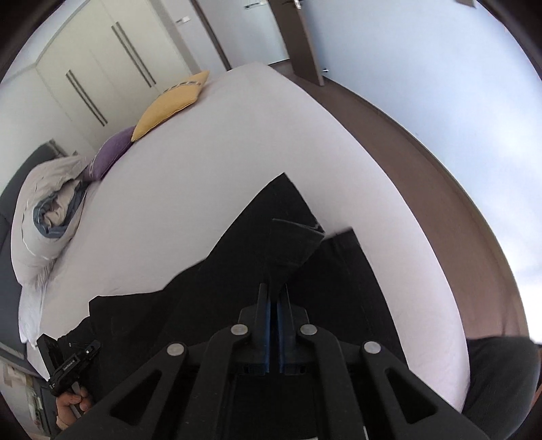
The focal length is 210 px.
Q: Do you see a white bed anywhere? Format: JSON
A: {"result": true}
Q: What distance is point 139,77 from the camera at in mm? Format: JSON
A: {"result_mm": 1364}
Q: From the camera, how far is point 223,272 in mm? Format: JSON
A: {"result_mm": 231}
